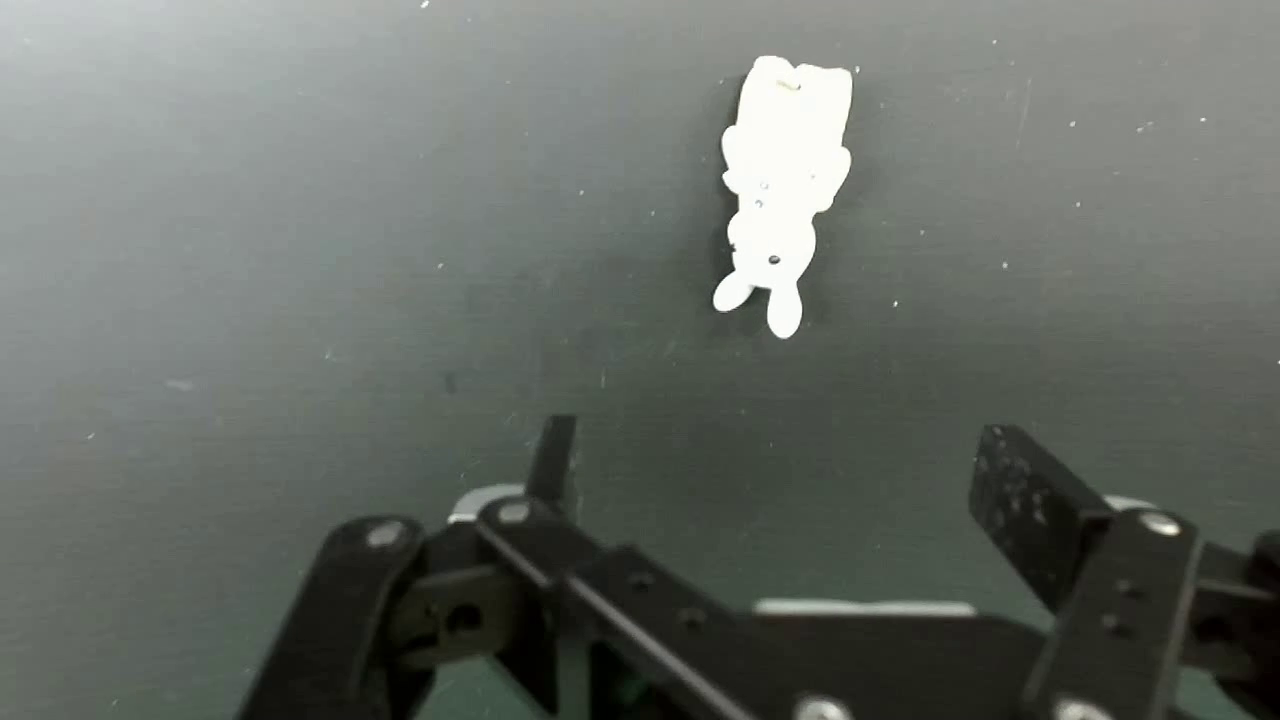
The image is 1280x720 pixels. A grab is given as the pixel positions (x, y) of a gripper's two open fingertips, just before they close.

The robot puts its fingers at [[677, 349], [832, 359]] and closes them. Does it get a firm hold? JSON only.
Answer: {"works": false, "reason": "misses"}

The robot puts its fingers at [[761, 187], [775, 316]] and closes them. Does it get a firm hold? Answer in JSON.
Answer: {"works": false, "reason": "too_narrow"}

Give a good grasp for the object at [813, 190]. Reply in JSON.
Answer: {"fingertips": [[692, 268], [878, 130]]}

